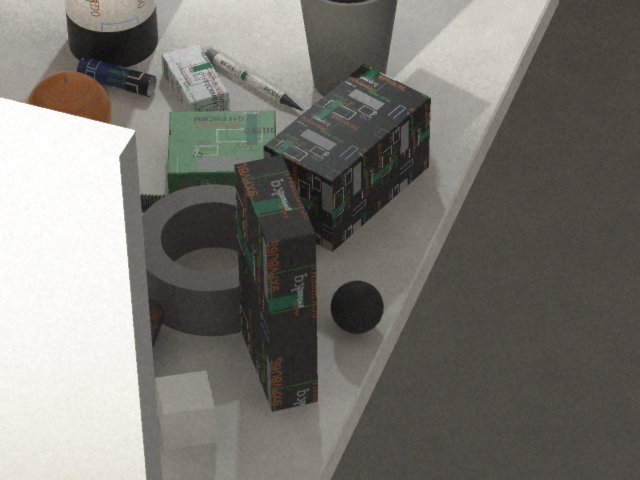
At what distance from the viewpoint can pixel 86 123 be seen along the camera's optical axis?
1236 mm

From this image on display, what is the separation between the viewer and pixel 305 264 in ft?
5.752

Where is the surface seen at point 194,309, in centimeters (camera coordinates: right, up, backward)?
(-9.3, -5.2, -188.5)

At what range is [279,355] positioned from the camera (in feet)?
5.932

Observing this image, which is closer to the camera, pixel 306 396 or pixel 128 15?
pixel 306 396

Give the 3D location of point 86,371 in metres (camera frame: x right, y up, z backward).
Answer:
(-0.123, -0.069, -1.338)

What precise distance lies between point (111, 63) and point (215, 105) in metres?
0.107

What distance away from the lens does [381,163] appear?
196.7cm

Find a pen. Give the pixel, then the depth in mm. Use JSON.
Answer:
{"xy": [250, 78], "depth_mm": 2104}

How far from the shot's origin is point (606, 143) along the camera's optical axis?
10.864 feet

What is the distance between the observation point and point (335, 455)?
1.834 meters

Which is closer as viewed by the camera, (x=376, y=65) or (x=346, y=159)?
(x=346, y=159)

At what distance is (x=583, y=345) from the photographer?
3050mm

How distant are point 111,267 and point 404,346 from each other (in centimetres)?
179.2

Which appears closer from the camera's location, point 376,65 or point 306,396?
point 306,396

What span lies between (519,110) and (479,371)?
1.566ft

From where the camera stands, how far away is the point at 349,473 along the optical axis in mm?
2907

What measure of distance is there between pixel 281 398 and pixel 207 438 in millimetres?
62
